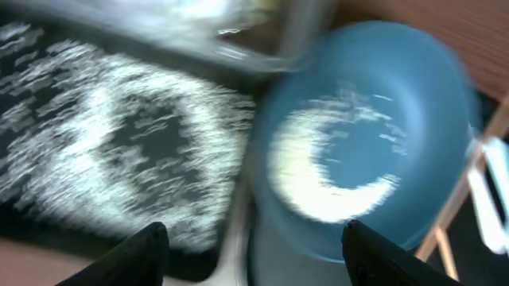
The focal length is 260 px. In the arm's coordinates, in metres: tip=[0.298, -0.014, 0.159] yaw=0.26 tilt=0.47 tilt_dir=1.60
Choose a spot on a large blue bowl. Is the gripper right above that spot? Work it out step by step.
Large blue bowl: at (377, 55)
Going straight down, the gripper lands at: (236, 177)
Offset right in the image ~ 0.120 m
Offset up in the image ~ 0.113 m
Image right, in the arm's axes = (cos(yaw), sin(yaw)) = (cos(0.26), sin(0.26)) = (0.966, 0.257)
Image up, in the arm's axes = (-sin(yaw), cos(yaw)) = (-0.257, 0.966)
Move = offset right * image right + offset up * image up = 0.120 * (0.966, 0.257) + 0.113 * (-0.257, 0.966) = (0.087, 0.140) m
New position = tip + move = (0.298, -0.014) + (0.087, 0.140) = (0.385, 0.126) m
Distance to move = sqrt(0.087**2 + 0.140**2) = 0.165 m
Lined up (within 0.02 m)? 0.165 >= 0.02, so no
